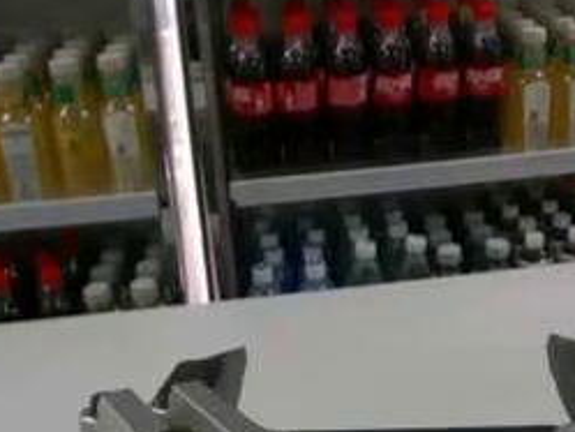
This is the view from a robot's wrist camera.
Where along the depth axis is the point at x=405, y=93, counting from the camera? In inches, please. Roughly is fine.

44

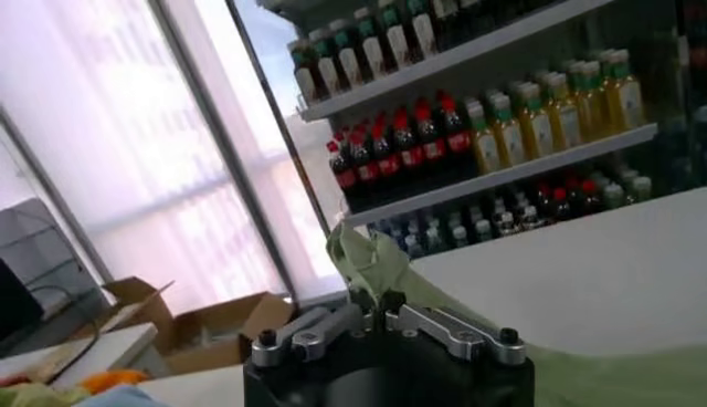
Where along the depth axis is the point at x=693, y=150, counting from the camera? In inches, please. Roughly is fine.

33

